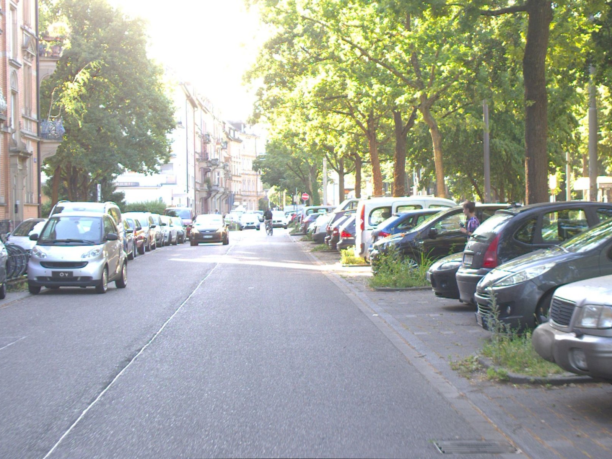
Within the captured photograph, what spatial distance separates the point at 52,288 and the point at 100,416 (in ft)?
55.4

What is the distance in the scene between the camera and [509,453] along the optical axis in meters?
8.36

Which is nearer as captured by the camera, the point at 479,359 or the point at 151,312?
the point at 479,359

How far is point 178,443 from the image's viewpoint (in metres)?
8.51

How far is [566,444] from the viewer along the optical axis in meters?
8.43

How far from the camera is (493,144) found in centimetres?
6358

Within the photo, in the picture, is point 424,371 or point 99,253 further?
point 99,253

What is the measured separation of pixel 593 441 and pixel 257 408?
275 cm

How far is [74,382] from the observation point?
11790 millimetres

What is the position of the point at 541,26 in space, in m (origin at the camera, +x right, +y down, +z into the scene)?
(5.38, -4.61, 30.01)

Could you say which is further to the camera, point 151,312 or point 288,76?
point 288,76

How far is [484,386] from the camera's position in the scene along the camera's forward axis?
1120 cm

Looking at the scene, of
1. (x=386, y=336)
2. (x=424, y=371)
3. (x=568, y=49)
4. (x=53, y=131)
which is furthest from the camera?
(x=53, y=131)

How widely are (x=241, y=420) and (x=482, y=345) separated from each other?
18.0 feet

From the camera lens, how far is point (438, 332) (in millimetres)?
15981

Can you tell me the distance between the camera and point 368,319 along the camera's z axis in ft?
59.8

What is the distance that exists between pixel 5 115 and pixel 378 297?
77.0ft

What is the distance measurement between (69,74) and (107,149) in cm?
482

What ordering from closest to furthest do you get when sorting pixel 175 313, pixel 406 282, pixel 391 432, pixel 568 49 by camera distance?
pixel 391 432, pixel 175 313, pixel 406 282, pixel 568 49

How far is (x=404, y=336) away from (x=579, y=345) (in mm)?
6784

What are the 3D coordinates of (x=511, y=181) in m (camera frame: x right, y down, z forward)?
(9.82, -2.28, 62.83)

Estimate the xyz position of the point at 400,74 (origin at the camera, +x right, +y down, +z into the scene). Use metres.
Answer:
(2.95, -4.83, 40.98)

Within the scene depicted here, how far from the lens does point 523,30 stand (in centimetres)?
2920
